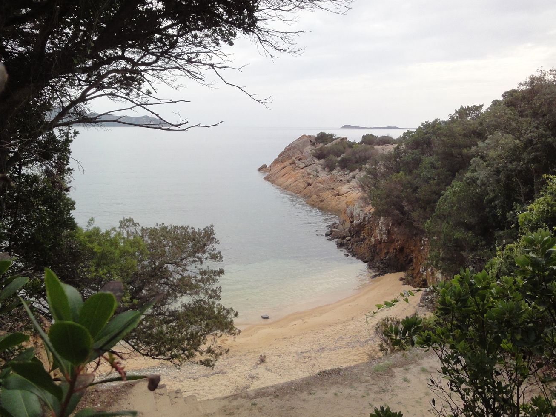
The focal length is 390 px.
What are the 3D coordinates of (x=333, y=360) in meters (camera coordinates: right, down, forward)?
(1.53, 4.21, 10.80)

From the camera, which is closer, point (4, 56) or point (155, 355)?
point (4, 56)

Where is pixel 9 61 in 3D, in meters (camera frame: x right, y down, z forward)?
(-3.25, -1.77, 4.76)

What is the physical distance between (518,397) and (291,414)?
4327 millimetres

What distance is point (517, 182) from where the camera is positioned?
1147 cm

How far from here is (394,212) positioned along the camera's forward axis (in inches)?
776

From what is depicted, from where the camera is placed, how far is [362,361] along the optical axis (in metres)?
10.4

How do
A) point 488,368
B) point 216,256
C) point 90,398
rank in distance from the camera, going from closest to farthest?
point 488,368 < point 90,398 < point 216,256

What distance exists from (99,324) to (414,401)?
6197 mm

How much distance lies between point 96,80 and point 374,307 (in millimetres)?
14254

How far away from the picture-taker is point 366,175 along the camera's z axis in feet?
85.6

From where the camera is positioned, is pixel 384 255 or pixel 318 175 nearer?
pixel 384 255

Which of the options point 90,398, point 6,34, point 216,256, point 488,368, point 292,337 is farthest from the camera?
point 292,337

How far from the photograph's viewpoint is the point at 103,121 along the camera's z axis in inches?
210

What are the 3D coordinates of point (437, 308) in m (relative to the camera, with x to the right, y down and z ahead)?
(0.88, 0.55, 2.14)

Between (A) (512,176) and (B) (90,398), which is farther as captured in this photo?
(A) (512,176)

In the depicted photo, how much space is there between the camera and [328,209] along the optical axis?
37.1m

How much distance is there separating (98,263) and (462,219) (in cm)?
1151

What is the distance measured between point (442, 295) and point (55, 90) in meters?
5.26

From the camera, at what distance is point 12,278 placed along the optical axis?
1207 mm

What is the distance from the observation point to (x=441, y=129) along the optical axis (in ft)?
66.7

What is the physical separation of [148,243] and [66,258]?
233 centimetres

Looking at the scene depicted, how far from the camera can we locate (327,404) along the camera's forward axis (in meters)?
5.88
